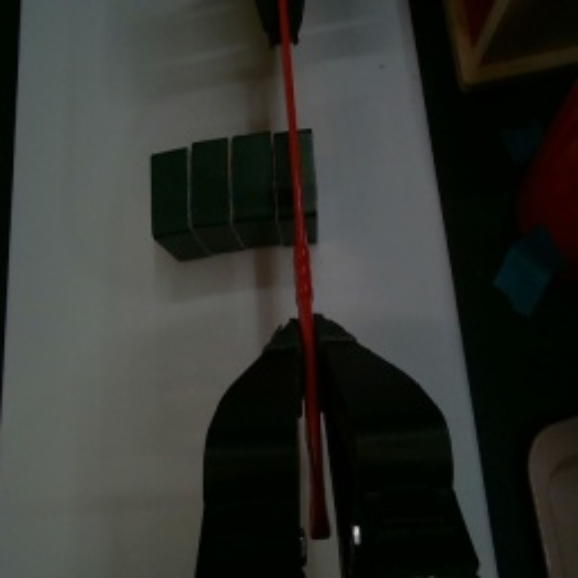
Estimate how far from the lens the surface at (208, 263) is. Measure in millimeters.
216 millimeters
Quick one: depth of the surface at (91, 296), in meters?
0.219 meters
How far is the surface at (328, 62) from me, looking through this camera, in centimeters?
23.0 centimeters
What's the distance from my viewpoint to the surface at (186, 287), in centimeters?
21.4 centimeters
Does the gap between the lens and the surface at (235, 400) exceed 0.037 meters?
yep
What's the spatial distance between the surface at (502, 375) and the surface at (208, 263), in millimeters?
172 millimeters
